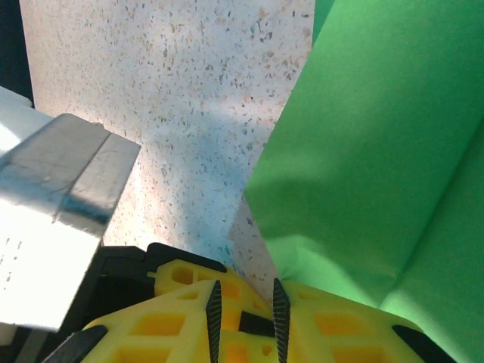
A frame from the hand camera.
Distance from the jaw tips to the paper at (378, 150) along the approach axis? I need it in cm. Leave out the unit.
1.5

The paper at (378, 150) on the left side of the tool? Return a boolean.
false

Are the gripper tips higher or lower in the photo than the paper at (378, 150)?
lower

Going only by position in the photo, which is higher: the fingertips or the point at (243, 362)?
the fingertips

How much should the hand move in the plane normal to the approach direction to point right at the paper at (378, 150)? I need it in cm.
3.9 right and 4.3 up

